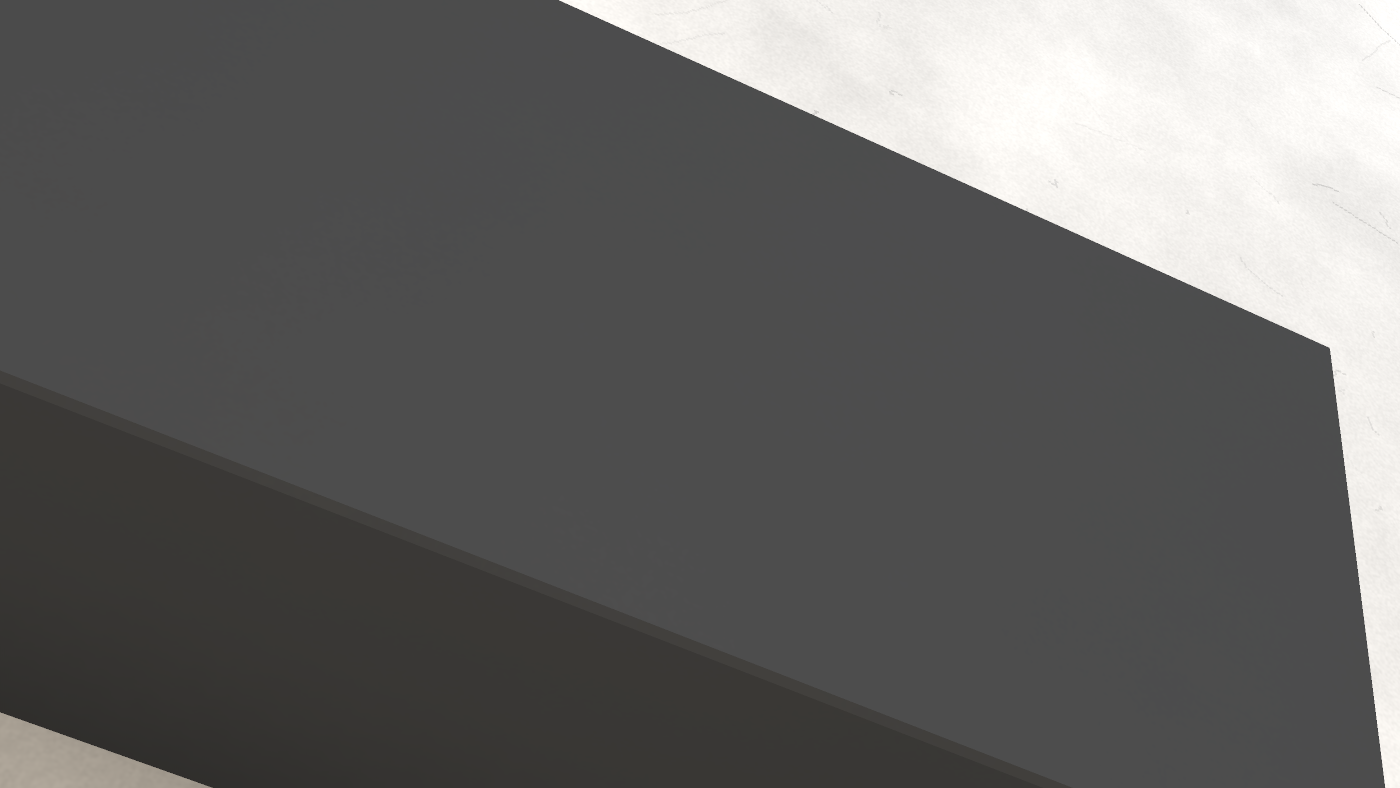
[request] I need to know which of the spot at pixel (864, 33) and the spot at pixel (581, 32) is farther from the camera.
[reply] The spot at pixel (864, 33), I'd say.
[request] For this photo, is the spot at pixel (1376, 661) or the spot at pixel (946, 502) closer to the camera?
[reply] Pretty sure it's the spot at pixel (946, 502).
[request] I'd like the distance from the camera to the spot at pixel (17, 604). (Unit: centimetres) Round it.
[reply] About 19 centimetres from the camera.
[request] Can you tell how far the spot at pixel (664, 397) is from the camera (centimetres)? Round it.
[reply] 19 centimetres from the camera.
